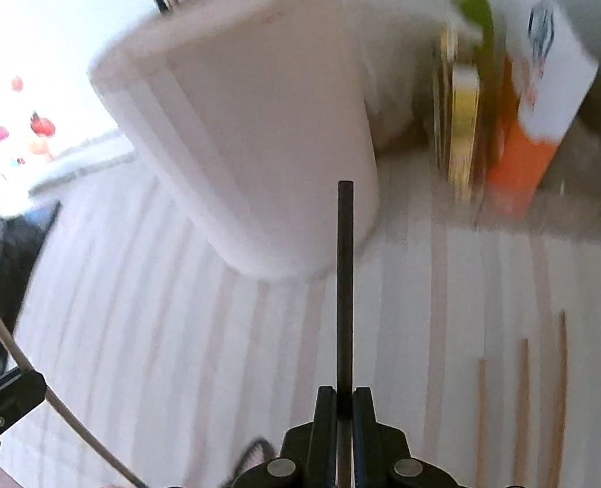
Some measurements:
I'm trying to figure out if point column 57, row 440 or point column 284, row 139 is closer to the camera. Which?
(1) point column 284, row 139
(2) point column 57, row 440
Answer: 1
Where along the depth axis is point column 424, row 333, counting from the camera?
(1) 12.6 cm
(2) 24.9 cm
Answer: 2
Tell me the distance from the viewpoint to point column 126, row 153.
(1) 49.9 cm
(2) 28.0 cm
(3) 89.0 cm
(4) 158.6 cm
Answer: 1
Q: distance between point column 57, row 440 and point column 221, row 457?
(1) 84.9 cm
(2) 23.9 cm
(3) 45.1 cm
(4) 159.9 cm
Answer: 2
camera to point column 142, row 421 distance pls
(1) 18.8 cm
(2) 28.2 cm
Answer: 2
Which one is closer up, point column 221, row 457 or point column 180, row 89?
(1) point column 180, row 89
(2) point column 221, row 457
Answer: 1
What is the distance between point column 284, row 139 and point column 126, row 153, measured point to point?
(1) 40.8 cm
(2) 71.3 cm
Answer: 1
